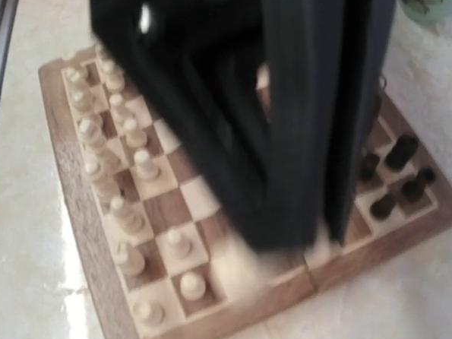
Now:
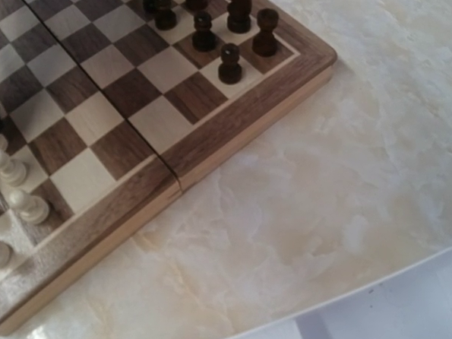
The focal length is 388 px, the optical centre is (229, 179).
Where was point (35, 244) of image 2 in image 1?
[187, 316]
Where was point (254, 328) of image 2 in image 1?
out of view
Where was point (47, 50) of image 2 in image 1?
hidden
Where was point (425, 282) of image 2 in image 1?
out of view
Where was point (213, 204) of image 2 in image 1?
[334, 315]
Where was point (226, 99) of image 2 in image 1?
[371, 233]
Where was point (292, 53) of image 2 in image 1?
[431, 203]
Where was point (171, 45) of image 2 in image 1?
hidden
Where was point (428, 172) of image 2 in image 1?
out of view
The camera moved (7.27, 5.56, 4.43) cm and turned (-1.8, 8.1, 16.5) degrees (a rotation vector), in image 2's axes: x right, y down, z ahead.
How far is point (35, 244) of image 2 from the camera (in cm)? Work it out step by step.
Match in image 1: (187, 316)
Lens distortion: too large to triangulate
Depth ≈ 20.2 cm
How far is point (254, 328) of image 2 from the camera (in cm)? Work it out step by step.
Match in image 1: out of view, so can't triangulate
Depth ≈ 21.0 cm
